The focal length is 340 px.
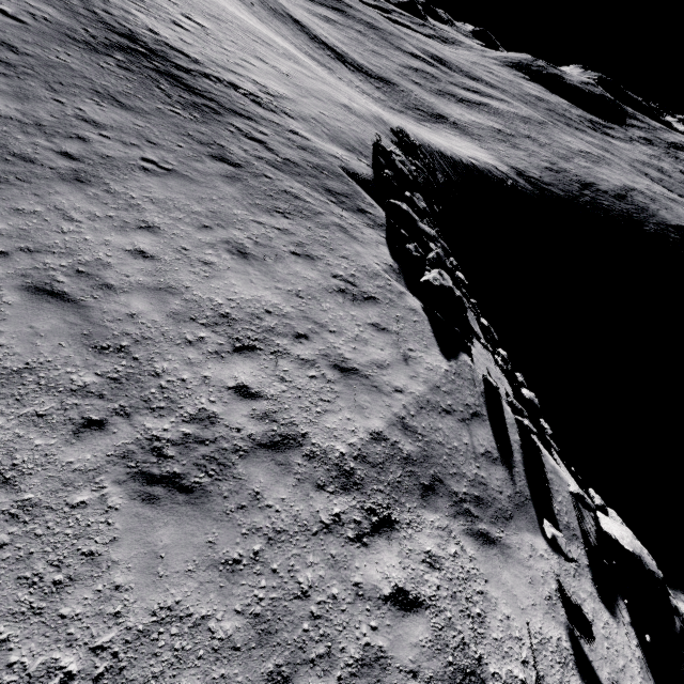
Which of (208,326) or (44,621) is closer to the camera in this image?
(44,621)

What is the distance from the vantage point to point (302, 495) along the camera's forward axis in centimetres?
543

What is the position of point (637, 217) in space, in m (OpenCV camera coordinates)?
(56.92, -23.98, 65.88)

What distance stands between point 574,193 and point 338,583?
261ft

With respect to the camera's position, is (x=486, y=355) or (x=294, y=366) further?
(x=486, y=355)

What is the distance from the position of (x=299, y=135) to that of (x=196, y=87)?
15.4 ft

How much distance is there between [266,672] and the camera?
13.1 feet

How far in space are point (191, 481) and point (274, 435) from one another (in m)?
1.43

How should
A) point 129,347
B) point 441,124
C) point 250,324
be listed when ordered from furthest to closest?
point 441,124 > point 250,324 > point 129,347

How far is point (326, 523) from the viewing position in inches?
208

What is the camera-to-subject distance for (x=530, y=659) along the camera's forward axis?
17.4ft

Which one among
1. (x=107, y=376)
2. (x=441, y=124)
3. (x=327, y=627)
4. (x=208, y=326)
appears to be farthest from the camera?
(x=441, y=124)

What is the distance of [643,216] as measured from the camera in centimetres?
6669

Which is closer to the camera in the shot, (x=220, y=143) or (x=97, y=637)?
(x=97, y=637)

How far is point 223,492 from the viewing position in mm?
5074

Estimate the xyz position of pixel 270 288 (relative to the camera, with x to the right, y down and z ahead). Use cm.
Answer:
(-175, -133, 841)

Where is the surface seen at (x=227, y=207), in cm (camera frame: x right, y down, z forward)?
(-335, -391, 996)

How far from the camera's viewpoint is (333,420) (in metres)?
6.59

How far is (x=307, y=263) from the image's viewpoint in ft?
31.6

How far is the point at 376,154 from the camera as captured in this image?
19812mm

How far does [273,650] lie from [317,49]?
76.8 m

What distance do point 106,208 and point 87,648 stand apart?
8.34 metres

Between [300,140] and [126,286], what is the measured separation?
1204 centimetres
